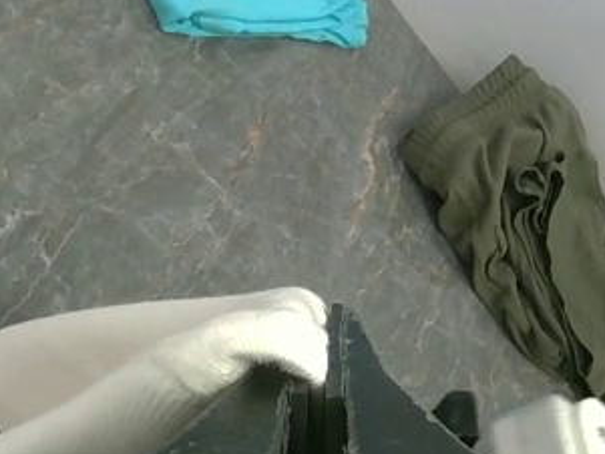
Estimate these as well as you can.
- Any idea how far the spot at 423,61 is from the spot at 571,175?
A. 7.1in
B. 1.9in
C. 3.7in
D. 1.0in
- A
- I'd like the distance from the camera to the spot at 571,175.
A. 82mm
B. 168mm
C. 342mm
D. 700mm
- D
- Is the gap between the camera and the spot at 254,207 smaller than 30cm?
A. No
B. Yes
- A
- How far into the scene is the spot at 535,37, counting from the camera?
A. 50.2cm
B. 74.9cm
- B
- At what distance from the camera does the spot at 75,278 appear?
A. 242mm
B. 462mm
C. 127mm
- B
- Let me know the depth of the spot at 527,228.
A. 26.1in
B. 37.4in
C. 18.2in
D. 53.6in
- A
